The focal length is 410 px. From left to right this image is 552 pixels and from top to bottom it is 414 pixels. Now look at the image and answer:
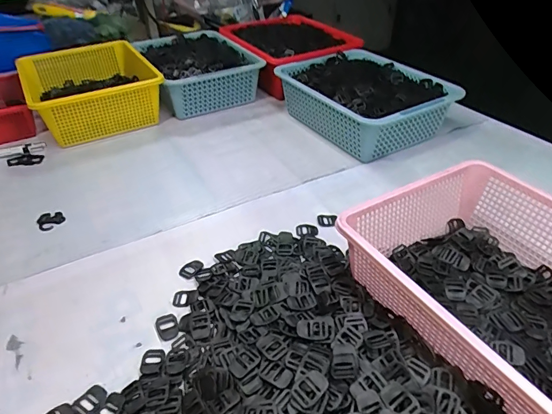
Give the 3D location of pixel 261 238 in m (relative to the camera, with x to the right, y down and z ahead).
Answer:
(-0.025, 0.054, 0.715)

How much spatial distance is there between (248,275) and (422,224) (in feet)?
0.984

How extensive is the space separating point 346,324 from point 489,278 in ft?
0.832

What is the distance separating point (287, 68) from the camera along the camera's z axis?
116.3 centimetres

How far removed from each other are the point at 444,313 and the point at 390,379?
96mm

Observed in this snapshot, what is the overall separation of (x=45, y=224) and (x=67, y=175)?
16.2 centimetres

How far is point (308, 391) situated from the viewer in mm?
437

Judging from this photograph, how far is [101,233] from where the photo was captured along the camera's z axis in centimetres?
71.6

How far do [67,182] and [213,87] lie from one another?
49.4 cm

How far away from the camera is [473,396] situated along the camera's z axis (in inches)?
17.29

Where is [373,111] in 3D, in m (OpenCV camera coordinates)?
(0.225, -0.220, 0.951)

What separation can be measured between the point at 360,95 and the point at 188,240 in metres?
0.544

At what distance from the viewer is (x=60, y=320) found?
588 millimetres

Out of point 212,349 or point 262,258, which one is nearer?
point 212,349

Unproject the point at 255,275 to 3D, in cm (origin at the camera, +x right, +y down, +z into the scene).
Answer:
(-3.2, 10.6, 63.2)

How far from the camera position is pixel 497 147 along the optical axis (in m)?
0.927

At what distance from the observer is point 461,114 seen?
1102 millimetres

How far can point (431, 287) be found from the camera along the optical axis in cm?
60.1

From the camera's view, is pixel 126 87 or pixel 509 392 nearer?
pixel 509 392

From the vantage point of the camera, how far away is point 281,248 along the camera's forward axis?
69.3 centimetres

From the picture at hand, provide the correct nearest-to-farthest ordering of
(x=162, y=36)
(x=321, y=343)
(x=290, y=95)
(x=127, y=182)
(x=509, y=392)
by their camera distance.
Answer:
(x=509, y=392) → (x=321, y=343) → (x=127, y=182) → (x=290, y=95) → (x=162, y=36)

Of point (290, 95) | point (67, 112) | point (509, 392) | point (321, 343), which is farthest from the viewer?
point (290, 95)

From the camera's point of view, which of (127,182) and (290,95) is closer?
(127,182)
